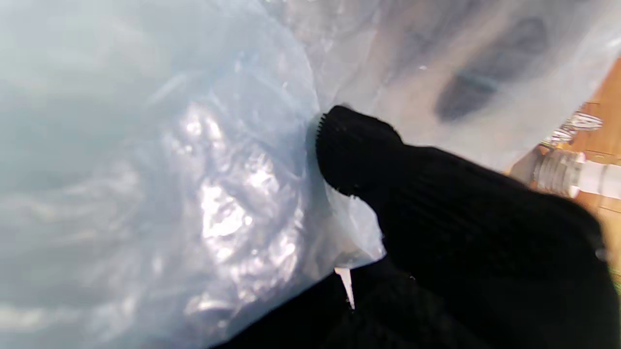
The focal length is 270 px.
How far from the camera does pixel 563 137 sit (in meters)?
0.36

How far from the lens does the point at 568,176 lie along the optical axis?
342mm

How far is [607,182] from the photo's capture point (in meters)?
0.32

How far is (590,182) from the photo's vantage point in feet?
1.08

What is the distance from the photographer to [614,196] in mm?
315

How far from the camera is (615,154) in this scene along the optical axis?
33.2cm
